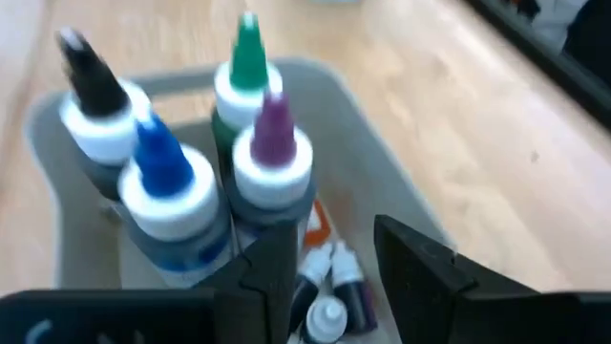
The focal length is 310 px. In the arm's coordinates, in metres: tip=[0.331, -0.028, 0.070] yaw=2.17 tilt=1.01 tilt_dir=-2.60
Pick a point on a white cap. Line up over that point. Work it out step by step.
White cap: at (327, 313)
Where the gripper would land: (314, 286)
Gap right in the picture ~ 0.006 m
Gap up in the picture ~ -0.015 m
Picture right, in the arm's axes = (cos(yaw), sin(yaw)) = (cos(2.17), sin(2.17)) = (-0.564, 0.826)
Picture up, in the arm's axes = (-sin(yaw), cos(yaw)) = (-0.826, -0.564)
Move = gap right * picture right + gap up * picture up = 0.006 * (-0.564, 0.826) + (-0.015) * (-0.826, -0.564) = (0.009, 0.013) m
Target = tip + move = (0.331, -0.028) + (0.009, 0.013) = (0.340, -0.015) m
Distance to move = sqrt(0.009**2 + 0.013**2) = 0.016 m
Lined up before moving (within 0.02 m)? 0.016 < 0.02, so yes
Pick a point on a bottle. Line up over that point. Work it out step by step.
Bottle: at (100, 108)
Where the gripper would land: (314, 286)
Gap right in the picture ~ -0.080 m
Gap up in the picture ~ 0.025 m
Picture right, in the arm's axes = (cos(yaw), sin(yaw)) = (cos(2.17), sin(2.17)) = (-0.564, 0.826)
Picture up, in the arm's axes = (-sin(yaw), cos(yaw)) = (-0.826, -0.564)
Move = gap right * picture right + gap up * picture up = -0.080 * (-0.564, 0.826) + 0.025 * (-0.826, -0.564) = (0.024, -0.080) m
Target = tip + move = (0.331, -0.028) + (0.024, -0.080) = (0.355, -0.108) m
Distance to move = sqrt(0.024**2 + (-0.080)**2) = 0.084 m
Lined up before moving (within 0.02 m)? 0.084 >= 0.02, so no
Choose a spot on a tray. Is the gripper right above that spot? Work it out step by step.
Tray: at (366, 186)
Where the gripper would land: (314, 286)
Gap right in the picture ~ 0.023 m
Gap up in the picture ~ 0.039 m
Picture right, in the arm's axes = (cos(yaw), sin(yaw)) = (cos(2.17), sin(2.17)) = (-0.564, 0.826)
Picture up, in the arm's axes = (-sin(yaw), cos(yaw)) = (-0.826, -0.564)
Move = gap right * picture right + gap up * picture up = 0.023 * (-0.564, 0.826) + 0.039 * (-0.826, -0.564) = (-0.045, -0.003) m
Target = tip + move = (0.331, -0.028) + (-0.045, -0.003) = (0.286, -0.031) m
Distance to move = sqrt((-0.045)**2 + (-0.003)**2) = 0.045 m
Lined up (within 0.02 m)? 0.045 >= 0.02, so no
